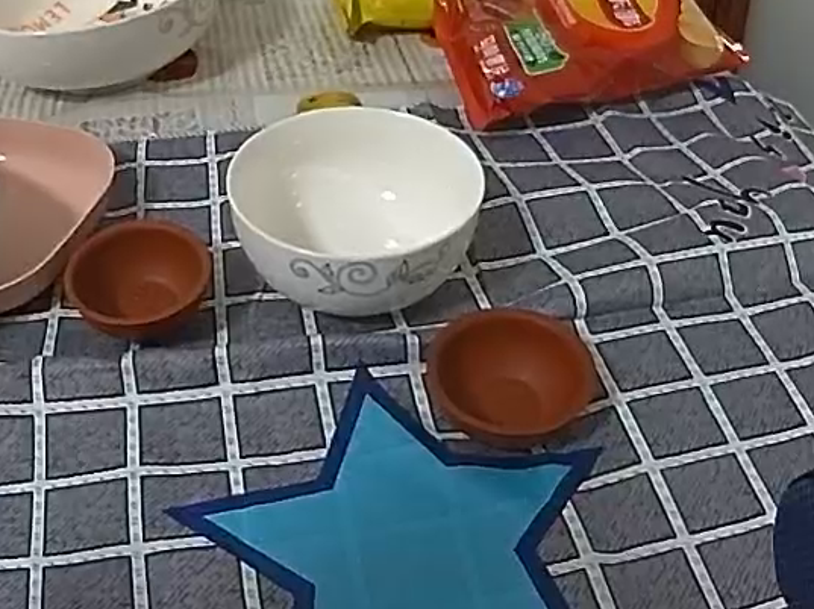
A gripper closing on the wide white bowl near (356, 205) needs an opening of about 11.8 cm.
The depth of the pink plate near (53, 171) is 52.3 cm.
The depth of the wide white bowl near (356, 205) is 48.9 cm.
